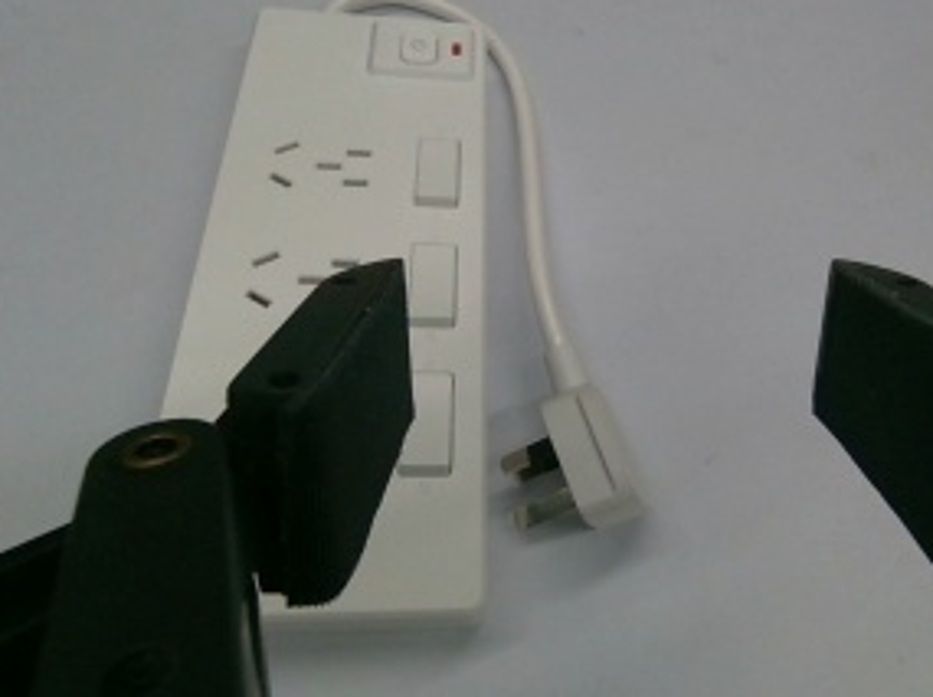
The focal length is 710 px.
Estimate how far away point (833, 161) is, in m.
0.302
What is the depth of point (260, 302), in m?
0.204
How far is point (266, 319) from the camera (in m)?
0.202
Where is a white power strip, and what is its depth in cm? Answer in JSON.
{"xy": [351, 175], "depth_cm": 23.2}
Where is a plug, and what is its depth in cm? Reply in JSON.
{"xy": [584, 449], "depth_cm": 18.7}
